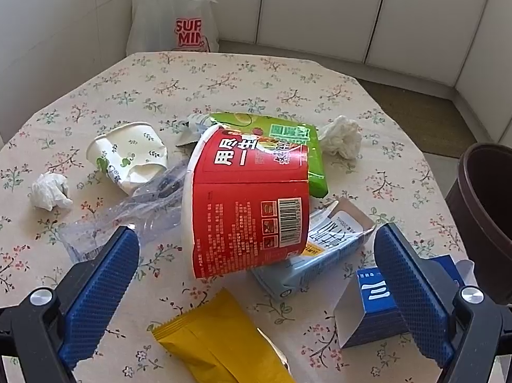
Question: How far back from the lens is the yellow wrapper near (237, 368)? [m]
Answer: Around 0.191 meters.

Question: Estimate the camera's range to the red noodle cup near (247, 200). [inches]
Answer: Roughly 8.5 inches from the viewpoint.

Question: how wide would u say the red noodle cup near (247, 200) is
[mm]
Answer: Just about 87 millimeters.

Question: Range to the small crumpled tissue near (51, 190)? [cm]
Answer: It's about 28.5 centimeters away.

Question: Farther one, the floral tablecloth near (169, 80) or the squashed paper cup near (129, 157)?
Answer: The floral tablecloth is further away.

